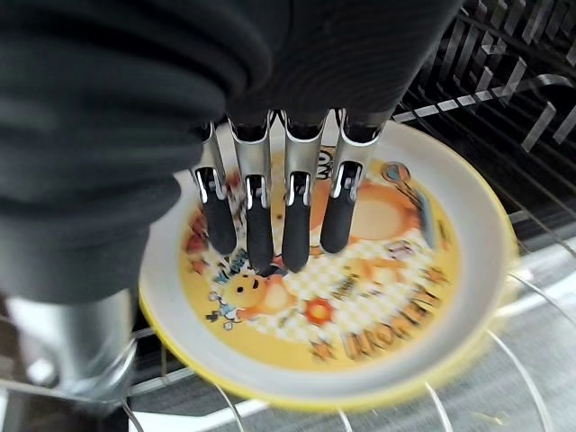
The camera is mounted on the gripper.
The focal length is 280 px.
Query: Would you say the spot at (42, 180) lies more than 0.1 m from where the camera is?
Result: no
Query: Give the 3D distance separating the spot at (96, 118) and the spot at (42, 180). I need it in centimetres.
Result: 1.7 cm
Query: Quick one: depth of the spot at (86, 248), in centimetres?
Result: 6.3 cm
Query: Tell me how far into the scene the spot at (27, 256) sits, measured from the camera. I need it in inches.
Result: 2.6 in
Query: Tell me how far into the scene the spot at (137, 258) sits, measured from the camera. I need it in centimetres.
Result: 7.5 cm
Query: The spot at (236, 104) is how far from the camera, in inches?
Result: 3.2 in
